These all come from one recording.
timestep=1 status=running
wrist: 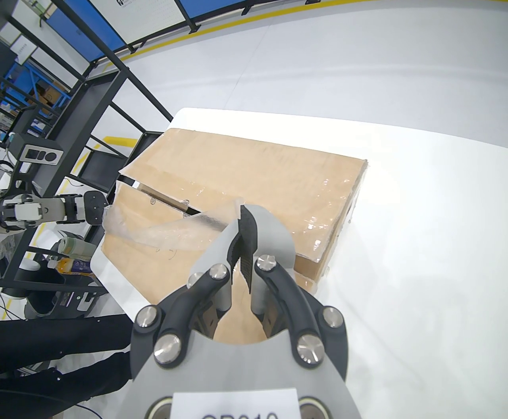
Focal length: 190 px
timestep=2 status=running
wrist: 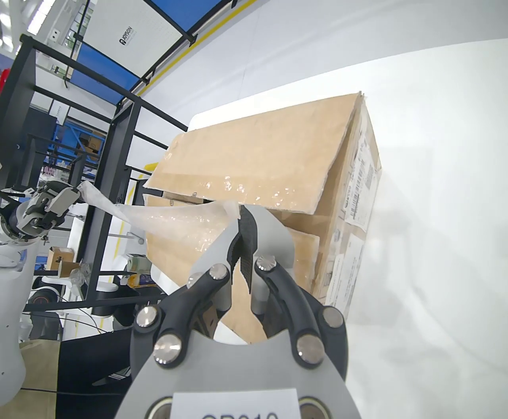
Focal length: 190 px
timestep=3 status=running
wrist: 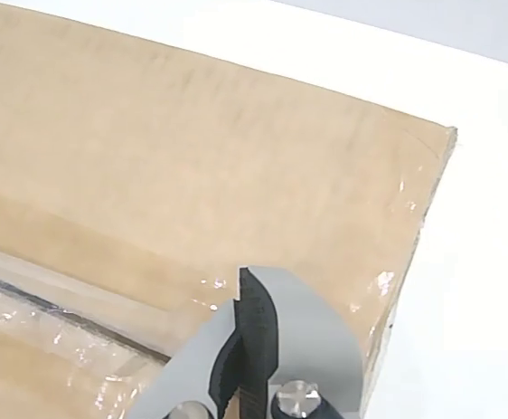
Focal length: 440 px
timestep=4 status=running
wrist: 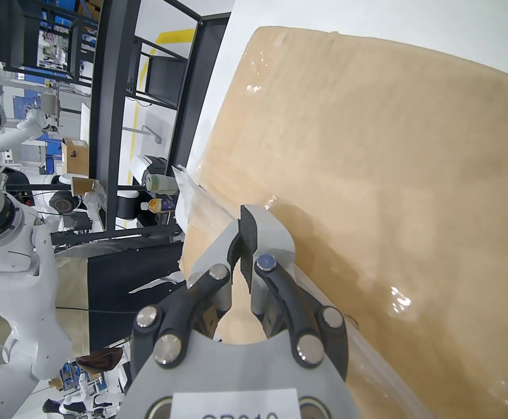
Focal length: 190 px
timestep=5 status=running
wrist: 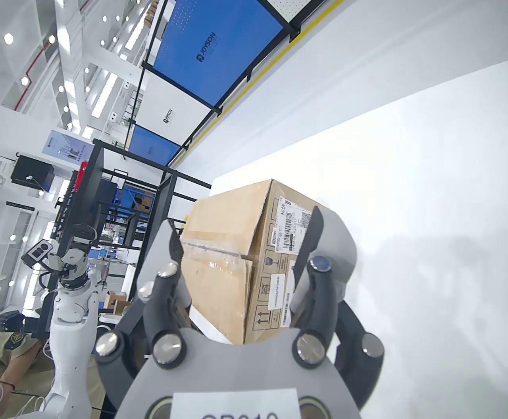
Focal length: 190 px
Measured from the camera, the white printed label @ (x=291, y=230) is 30.2 centimeters away.
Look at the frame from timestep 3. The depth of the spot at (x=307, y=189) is 15.9 centimeters.
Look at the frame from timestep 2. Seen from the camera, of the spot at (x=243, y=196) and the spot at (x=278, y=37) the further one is the spot at (x=278, y=37).
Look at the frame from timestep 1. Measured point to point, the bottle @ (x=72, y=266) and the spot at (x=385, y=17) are 226.7 centimeters apart.
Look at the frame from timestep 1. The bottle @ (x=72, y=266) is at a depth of 62.5 centimeters.
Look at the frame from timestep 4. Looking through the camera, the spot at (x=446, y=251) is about 6.4 centimeters away.
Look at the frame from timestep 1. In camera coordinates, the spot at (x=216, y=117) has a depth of 55.4 centimeters.
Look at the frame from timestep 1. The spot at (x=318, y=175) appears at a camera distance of 18.9 centimeters.
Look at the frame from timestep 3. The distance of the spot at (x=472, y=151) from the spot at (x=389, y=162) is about 21.0 centimeters.
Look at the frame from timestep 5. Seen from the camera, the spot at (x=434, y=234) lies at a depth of 23.9 centimeters.
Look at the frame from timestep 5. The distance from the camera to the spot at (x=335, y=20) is 140.4 centimeters.
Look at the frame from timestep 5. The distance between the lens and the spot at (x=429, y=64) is 81.1 centimeters.
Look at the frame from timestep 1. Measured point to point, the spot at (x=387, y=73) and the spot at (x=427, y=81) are 22.2 centimeters apart.
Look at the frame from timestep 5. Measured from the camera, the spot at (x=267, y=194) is 28.0 centimeters away.
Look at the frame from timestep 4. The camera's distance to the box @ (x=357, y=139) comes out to 8.3 centimeters.
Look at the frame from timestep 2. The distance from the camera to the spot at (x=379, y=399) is 22.0 centimeters.
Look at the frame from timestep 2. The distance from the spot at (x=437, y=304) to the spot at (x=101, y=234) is 84.6 centimeters.
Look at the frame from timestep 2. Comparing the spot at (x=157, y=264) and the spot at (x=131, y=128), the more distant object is the spot at (x=131, y=128).
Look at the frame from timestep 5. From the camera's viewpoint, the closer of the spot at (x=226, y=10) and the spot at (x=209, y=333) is the spot at (x=209, y=333).
